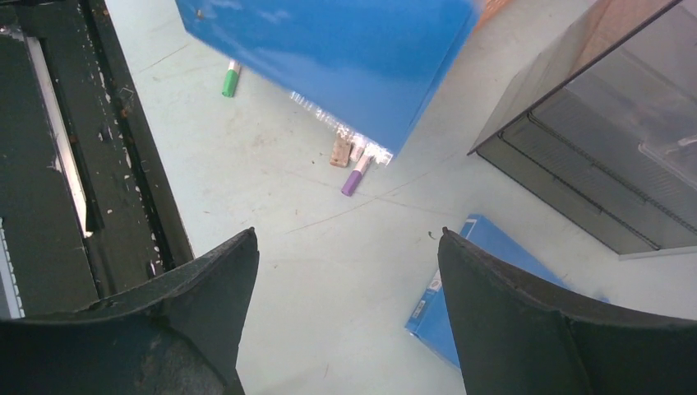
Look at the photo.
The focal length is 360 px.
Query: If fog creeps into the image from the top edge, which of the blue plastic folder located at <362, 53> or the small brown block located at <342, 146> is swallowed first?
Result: the blue plastic folder
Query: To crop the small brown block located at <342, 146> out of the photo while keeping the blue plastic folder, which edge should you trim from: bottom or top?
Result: bottom
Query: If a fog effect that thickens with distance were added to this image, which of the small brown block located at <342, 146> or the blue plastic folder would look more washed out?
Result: the small brown block
